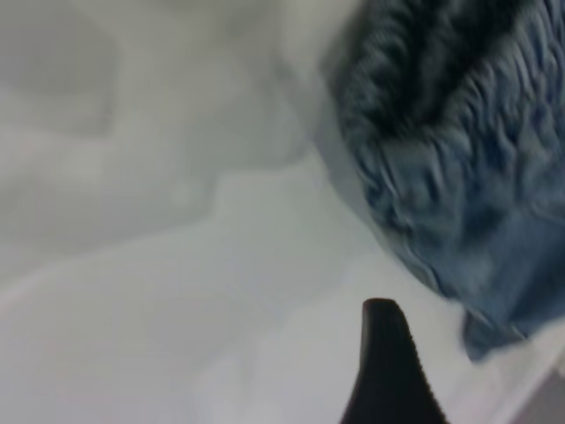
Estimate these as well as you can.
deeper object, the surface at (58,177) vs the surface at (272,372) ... The surface at (272,372).
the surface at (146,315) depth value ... 17.7 cm.
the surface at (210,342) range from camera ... 21.0 cm.
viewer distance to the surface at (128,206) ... 14.8 cm.
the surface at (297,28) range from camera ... 15.6 cm.
